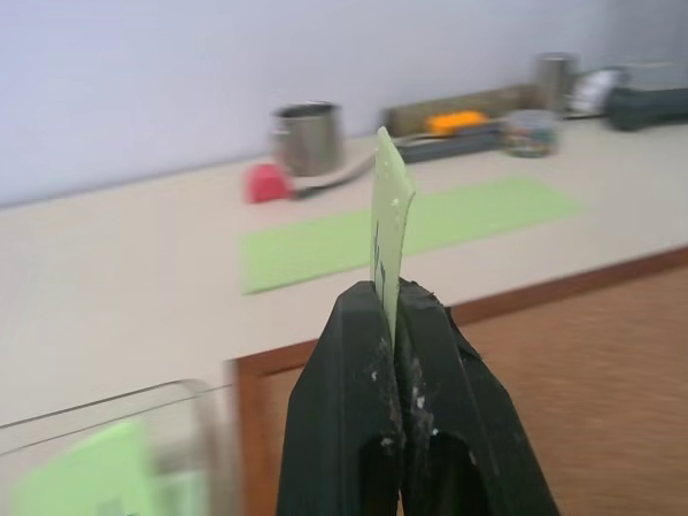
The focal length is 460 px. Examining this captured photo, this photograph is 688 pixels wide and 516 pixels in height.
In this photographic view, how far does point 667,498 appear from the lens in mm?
179

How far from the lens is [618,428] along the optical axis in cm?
20.8

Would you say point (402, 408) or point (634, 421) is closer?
point (402, 408)

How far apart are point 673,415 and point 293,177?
43.8cm

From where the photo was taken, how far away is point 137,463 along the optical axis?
0.579 ft

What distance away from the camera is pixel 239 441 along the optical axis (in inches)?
8.47

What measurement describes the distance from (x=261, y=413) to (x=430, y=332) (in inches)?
7.17

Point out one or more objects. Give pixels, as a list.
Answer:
- green note (391,207)
- clear box (101,433)

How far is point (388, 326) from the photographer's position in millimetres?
75

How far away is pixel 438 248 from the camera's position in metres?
0.38

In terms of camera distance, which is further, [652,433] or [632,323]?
[632,323]

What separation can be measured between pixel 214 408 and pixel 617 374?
21.4 centimetres

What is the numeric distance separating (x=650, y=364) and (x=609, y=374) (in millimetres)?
24

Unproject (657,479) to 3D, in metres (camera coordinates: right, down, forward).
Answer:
(0.130, 0.092, 0.186)

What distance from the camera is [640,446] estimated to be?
0.653ft

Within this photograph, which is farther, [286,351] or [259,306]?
[259,306]

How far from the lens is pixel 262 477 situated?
0.20 meters

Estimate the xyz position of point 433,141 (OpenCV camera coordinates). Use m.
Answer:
(0.116, -0.149, 0.582)
